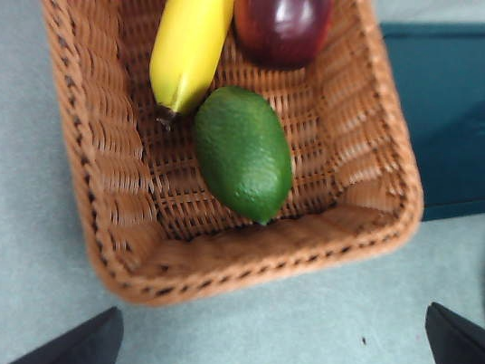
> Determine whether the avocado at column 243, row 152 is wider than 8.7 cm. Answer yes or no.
No
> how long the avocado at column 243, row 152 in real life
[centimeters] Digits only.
8.8
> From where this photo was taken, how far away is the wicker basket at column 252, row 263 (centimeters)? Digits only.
22.8
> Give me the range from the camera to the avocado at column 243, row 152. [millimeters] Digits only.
241
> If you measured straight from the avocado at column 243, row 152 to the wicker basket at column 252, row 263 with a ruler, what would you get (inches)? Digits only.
2.6
